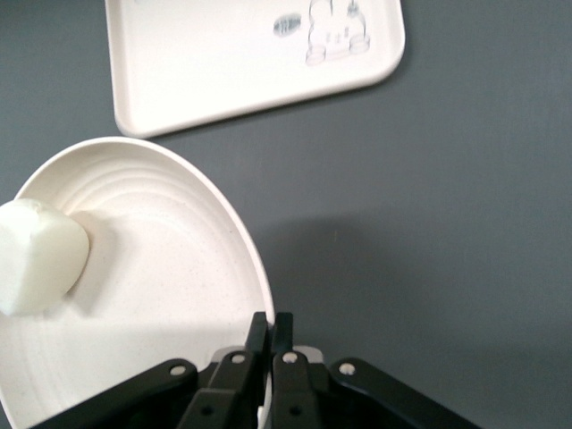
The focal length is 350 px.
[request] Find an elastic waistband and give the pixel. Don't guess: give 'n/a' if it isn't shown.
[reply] n/a
[request] Is there a plate in this image? Return a boolean.
[reply] true
[request] quick q: the point at (464, 402) under 0.6 m from the cam? Return a boolean.
[reply] true
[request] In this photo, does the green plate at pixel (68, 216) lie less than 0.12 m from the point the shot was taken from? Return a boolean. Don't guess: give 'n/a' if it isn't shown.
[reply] n/a
[request] What's the range from the camera to the point at (426, 88), in m? Number only.
[reply] 0.293
